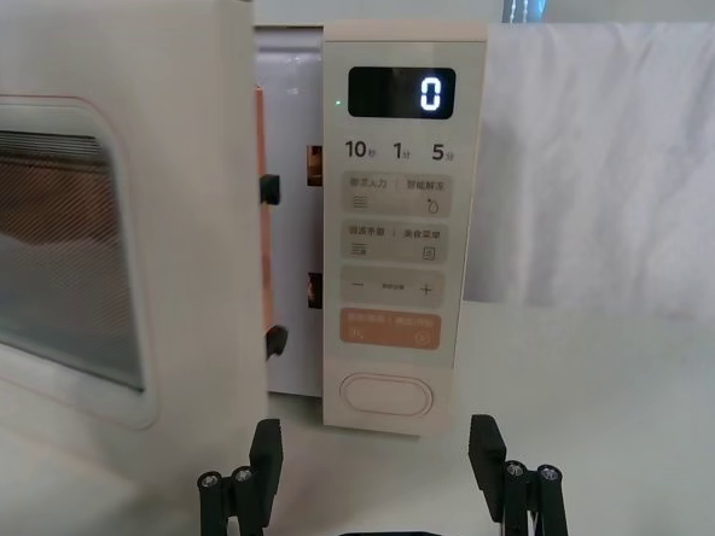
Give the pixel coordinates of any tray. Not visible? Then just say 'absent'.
absent
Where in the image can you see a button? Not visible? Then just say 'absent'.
(387, 395)
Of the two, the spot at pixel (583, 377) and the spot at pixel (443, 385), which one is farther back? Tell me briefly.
I'd go with the spot at pixel (583, 377).
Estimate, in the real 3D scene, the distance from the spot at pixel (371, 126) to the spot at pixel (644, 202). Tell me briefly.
Best guess: 460 millimetres.
